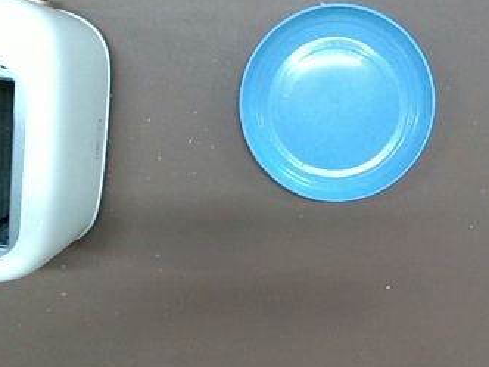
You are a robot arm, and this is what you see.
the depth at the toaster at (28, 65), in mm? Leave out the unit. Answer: 415
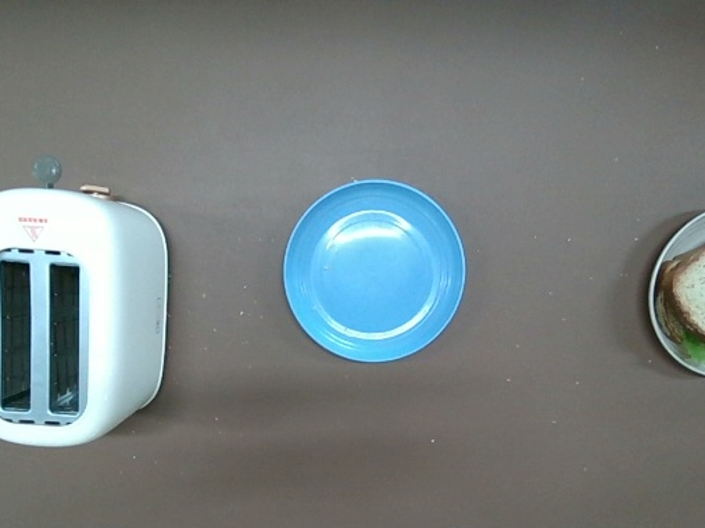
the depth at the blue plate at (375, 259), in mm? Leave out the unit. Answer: 602
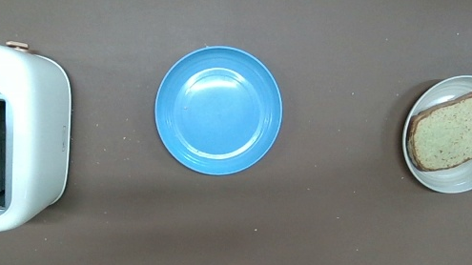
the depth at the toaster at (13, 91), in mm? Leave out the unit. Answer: 415
